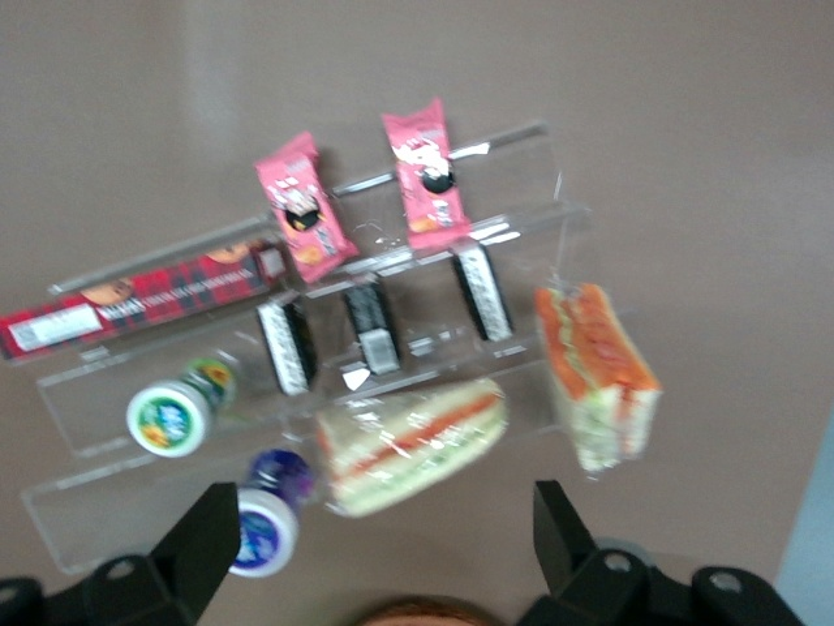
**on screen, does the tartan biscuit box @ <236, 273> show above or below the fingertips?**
above

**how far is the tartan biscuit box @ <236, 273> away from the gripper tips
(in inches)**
12.1

